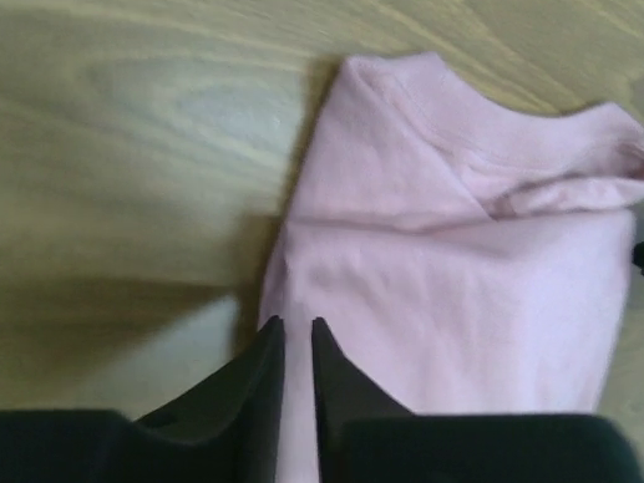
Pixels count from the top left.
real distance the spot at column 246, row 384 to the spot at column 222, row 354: 3 inches.
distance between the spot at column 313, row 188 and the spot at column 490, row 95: 4 inches.
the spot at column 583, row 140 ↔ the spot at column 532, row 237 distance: 3 inches.
